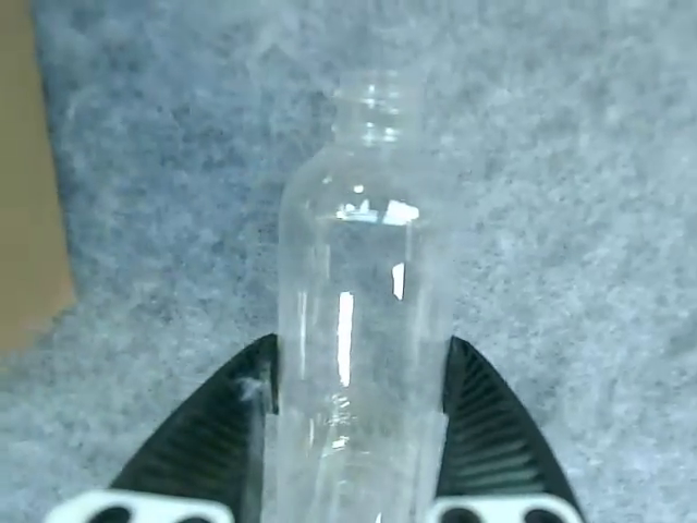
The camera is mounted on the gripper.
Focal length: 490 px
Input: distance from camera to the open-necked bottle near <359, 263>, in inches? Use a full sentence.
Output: The open-necked bottle near <359, 263> has a depth from the camera of 4.9 inches.
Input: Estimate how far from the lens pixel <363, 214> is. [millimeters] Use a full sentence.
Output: The distance from the camera to pixel <363, 214> is 121 millimeters.
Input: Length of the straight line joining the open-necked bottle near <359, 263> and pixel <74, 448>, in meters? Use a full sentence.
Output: A straight line from the open-necked bottle near <359, 263> to pixel <74, 448> would be 0.107 meters long.
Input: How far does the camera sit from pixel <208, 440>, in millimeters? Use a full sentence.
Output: In this image, the depth of pixel <208, 440> is roughly 87 millimeters.
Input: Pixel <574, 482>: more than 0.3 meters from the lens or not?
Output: No
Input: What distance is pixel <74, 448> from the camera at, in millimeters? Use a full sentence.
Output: Pixel <74, 448> sits 151 millimeters from the camera.
